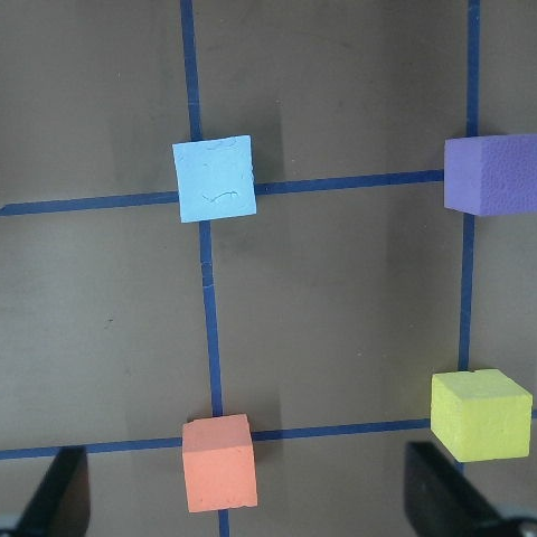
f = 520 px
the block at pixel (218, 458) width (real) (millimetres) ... 61
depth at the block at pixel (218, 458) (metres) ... 0.448
